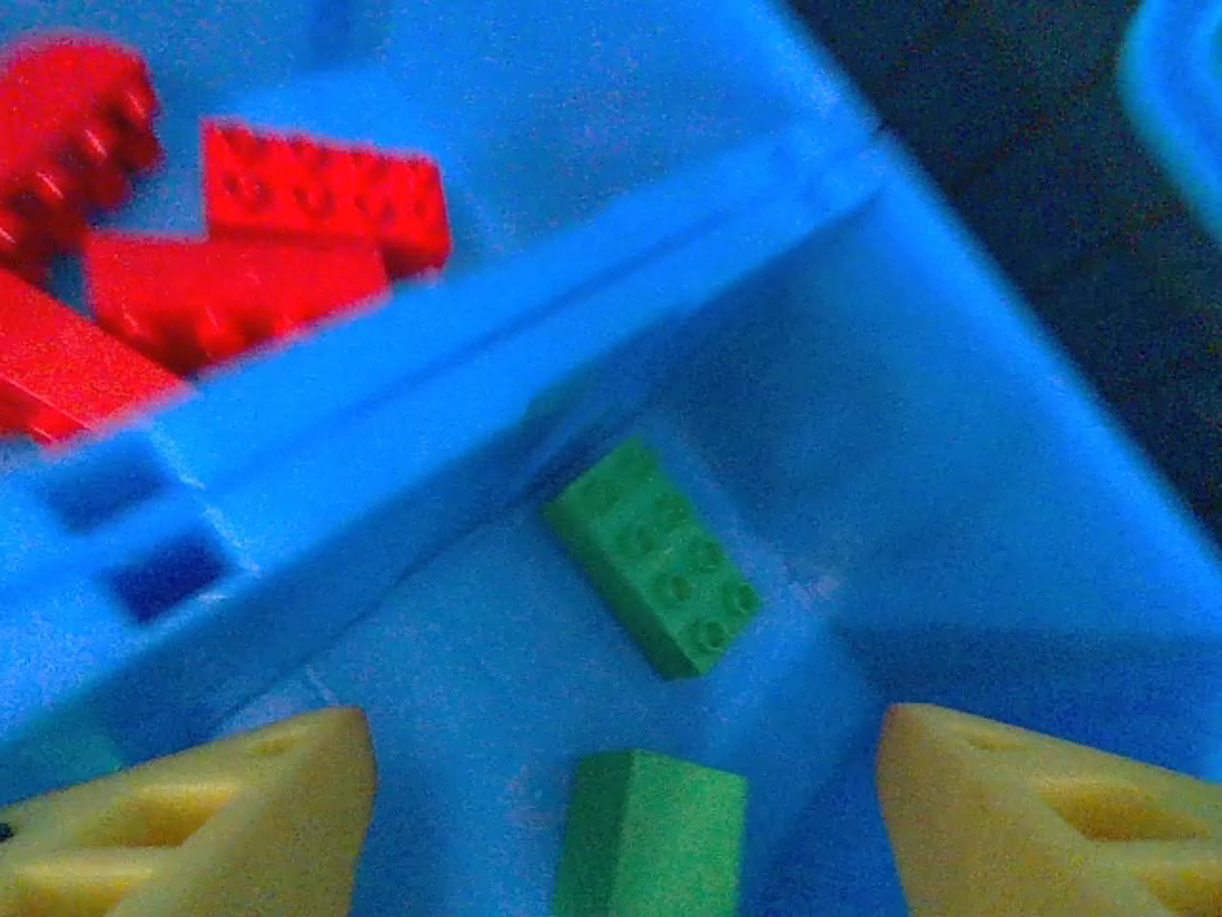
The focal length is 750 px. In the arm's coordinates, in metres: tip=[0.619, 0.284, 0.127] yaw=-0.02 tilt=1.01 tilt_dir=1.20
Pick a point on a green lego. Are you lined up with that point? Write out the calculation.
Green lego: at (680, 597)
Where the gripper would land if lowered vertically: (408, 785)
Offset right in the picture ≈ 0.064 m
Offset up in the picture ≈ 0.050 m
Picture right, in the arm's axes = (cos(yaw), sin(yaw)) = (cos(-0.02), sin(-0.02)) = (1.000, -0.020)
Picture up, in the arm's axes = (-sin(yaw), cos(yaw)) = (0.020, 1.000)
Move = offset right × picture right + offset up × picture up = 0.064 × (1.000, -0.020) + 0.050 × (0.020, 1.000) = (0.065, 0.049) m
Goal = tip + move = (0.619, 0.284) + (0.065, 0.049) = (0.684, 0.333) m
Distance to move = √(0.065² + 0.049²) = 0.081 m
Lined up (within 0.02 m)? 0.081 ≥ 0.02, so no
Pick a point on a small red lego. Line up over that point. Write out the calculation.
Small red lego: at (69, 381)
Where the gripper would land if lowered vertically: (408, 785)
Offset right in the picture ≈ -0.084 m
Offset up in the picture ≈ 0.071 m
Picture right, in the arm's axes = (cos(yaw), sin(yaw)) = (cos(-0.02), sin(-0.02)) = (1.000, -0.020)
Picture up, in the arm's axes = (-sin(yaw), cos(yaw)) = (0.020, 1.000)
Move = offset right × picture right + offset up × picture up = -0.084 × (1.000, -0.020) + 0.071 × (0.020, 1.000) = (-0.083, 0.073) m
Goal = tip + move = (0.619, 0.284) + (-0.083, 0.073) = (0.536, 0.357) m
Distance to move = √((-0.083)² + 0.073²) = 0.111 m
Lined up before the move (within 0.02 m)? 0.111 ≥ 0.02, so no
